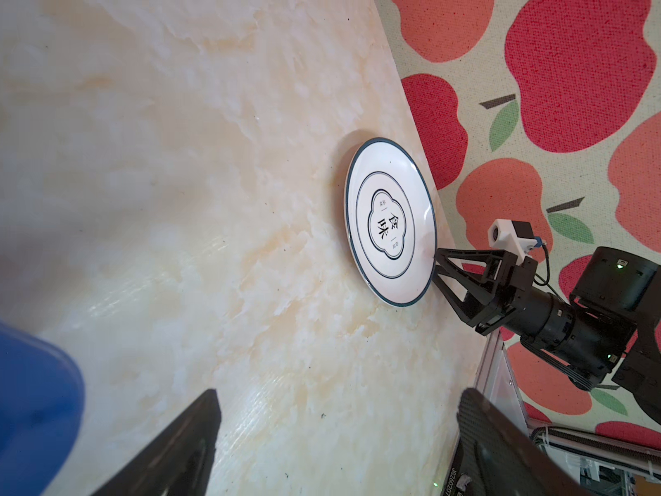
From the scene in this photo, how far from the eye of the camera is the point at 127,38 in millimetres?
168

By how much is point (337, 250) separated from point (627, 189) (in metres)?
0.397

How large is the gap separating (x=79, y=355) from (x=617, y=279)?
17.16 inches

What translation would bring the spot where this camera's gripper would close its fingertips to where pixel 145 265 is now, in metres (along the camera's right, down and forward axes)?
(-0.107, -0.040, 0.065)

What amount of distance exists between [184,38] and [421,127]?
1.269ft

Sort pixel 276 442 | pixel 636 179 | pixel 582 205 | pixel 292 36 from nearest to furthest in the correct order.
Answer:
pixel 276 442
pixel 292 36
pixel 636 179
pixel 582 205

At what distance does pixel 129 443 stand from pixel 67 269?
0.089m

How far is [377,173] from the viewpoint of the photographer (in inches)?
12.46

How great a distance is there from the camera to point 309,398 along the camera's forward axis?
22.9cm

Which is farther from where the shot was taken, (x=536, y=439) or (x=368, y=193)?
(x=536, y=439)

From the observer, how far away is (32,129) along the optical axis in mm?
137

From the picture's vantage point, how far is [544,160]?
0.385m

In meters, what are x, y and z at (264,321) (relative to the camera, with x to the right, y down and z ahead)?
(-0.049, 0.051, 0.209)

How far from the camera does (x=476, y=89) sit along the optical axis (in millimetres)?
397

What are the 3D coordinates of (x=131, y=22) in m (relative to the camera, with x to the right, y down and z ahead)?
(-0.120, -0.128, 0.170)

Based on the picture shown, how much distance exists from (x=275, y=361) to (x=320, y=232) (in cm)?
10.8

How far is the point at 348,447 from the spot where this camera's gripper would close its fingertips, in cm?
19.7

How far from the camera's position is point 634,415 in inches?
18.74

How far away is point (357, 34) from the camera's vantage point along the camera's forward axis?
331 mm

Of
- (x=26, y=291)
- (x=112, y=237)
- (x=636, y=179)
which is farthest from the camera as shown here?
(x=636, y=179)

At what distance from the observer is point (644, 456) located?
0.484m

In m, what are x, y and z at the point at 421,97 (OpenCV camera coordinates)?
(0.153, -0.234, 0.450)

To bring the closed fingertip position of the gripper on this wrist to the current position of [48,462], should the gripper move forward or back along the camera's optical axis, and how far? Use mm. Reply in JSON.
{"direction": "back", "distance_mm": 30}

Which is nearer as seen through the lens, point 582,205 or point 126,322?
point 126,322

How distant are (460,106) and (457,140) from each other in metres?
0.049

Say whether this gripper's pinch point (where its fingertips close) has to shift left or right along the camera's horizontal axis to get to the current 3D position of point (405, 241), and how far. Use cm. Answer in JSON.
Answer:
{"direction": "right", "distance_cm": 9.2}

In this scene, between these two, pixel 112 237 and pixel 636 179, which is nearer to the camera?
pixel 112 237
